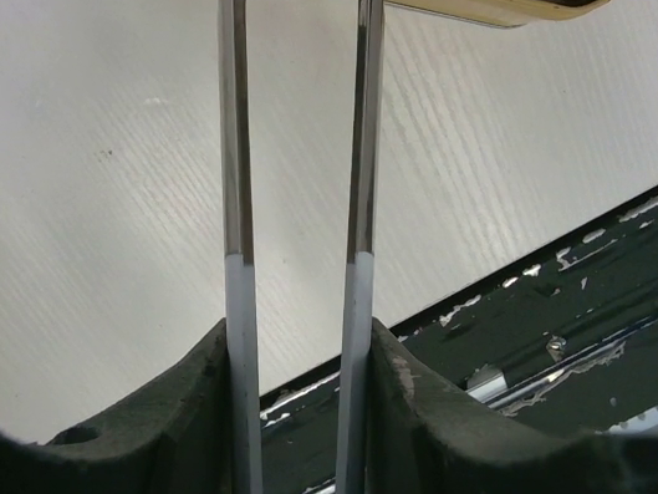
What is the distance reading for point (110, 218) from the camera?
24.6 cm

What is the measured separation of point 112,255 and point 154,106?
0.239ft

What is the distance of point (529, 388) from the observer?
0.964 feet

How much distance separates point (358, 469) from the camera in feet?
0.40

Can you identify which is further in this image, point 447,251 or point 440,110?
point 447,251

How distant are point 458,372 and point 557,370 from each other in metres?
0.05

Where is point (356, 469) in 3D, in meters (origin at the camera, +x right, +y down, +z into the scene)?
(0.006, 0.051, 0.123)

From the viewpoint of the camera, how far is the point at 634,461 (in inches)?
1.34

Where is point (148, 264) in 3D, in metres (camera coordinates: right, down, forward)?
(-0.087, 0.008, 0.254)

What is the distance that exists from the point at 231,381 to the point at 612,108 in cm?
22.5

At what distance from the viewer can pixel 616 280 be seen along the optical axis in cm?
28.0

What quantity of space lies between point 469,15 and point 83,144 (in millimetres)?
174

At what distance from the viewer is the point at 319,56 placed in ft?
0.77

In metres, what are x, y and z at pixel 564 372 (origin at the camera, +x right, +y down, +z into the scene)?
(0.126, 0.068, 0.293)

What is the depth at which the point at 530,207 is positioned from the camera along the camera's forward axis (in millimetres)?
265

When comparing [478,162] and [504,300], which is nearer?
[478,162]

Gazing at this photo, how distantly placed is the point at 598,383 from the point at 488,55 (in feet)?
0.61

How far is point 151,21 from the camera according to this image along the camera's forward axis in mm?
223

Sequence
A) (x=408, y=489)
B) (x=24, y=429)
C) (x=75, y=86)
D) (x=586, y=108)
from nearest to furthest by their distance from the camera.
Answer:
(x=408, y=489)
(x=75, y=86)
(x=586, y=108)
(x=24, y=429)

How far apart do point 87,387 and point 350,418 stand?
0.20 m

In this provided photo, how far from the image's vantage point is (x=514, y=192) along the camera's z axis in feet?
0.86

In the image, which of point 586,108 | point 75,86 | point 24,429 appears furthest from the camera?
point 24,429

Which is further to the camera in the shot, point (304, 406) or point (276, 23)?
point (304, 406)
